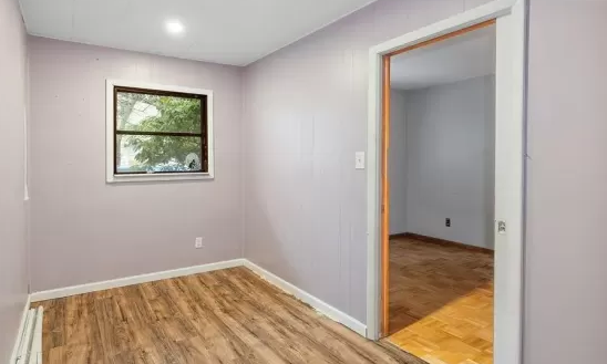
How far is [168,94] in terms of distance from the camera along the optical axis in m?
3.52

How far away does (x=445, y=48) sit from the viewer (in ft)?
12.2

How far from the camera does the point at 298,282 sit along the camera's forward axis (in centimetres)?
323

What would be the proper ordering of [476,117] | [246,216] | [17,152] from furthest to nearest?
[476,117]
[246,216]
[17,152]

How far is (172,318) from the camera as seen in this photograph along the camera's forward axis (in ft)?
8.87

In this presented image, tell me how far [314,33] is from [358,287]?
6.84 feet

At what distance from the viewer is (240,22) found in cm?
268

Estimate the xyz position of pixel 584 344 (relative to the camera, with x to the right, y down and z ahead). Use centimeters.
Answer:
(120, 70, 168)

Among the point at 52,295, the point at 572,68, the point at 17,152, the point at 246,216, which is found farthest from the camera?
the point at 246,216

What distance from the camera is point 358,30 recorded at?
2537mm

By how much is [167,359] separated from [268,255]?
5.26 ft

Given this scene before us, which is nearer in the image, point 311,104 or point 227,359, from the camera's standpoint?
point 227,359

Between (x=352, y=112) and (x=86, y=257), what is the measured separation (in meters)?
2.76

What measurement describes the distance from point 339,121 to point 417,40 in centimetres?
80

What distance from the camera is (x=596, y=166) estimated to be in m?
1.61

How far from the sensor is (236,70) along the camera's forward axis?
393cm

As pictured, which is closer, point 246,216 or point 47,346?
point 47,346

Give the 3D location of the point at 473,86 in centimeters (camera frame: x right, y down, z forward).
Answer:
(237, -137, 515)

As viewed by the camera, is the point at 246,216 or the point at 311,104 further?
the point at 246,216

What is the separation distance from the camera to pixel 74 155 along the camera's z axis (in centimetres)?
299

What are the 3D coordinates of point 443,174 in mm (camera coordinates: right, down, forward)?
(2105, -135, 5574)

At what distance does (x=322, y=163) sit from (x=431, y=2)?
4.47ft

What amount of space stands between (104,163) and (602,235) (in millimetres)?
3558
